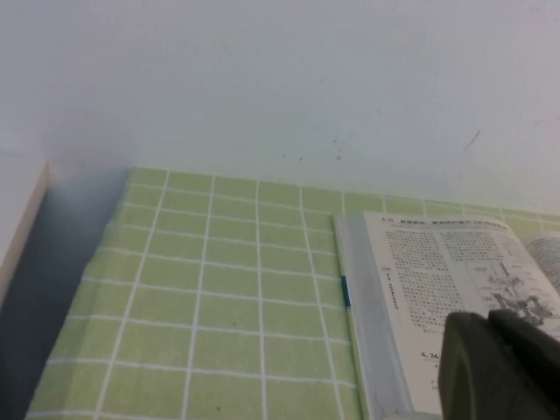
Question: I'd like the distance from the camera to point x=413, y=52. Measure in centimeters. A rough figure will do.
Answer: 54 centimeters.

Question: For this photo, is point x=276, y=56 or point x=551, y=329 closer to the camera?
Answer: The nearer one is point x=551, y=329.

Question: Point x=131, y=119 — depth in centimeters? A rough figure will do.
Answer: I'd say 54 centimeters.

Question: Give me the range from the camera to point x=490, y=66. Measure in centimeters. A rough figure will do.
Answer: It's roughly 56 centimeters from the lens.

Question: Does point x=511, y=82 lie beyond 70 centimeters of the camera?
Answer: No.

